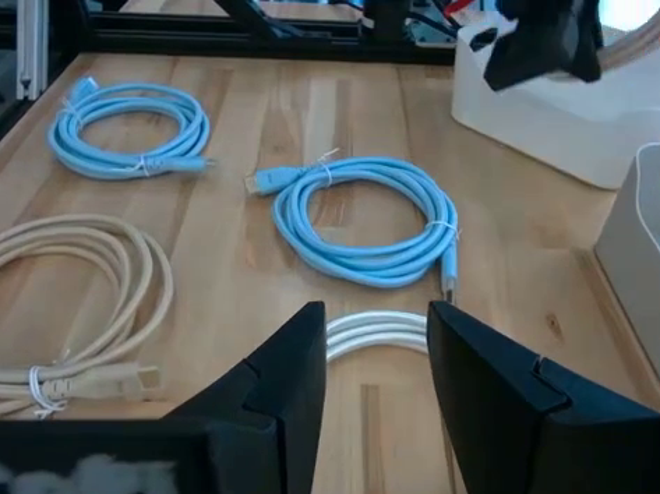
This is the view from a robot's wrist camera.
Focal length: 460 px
Tell me the distance from the viewpoint to the white coil at 374,332. (in m)
Roughly 0.277 m.
Does the ray from the fingers go within 0.051 m of the white coil at 374,332?
no
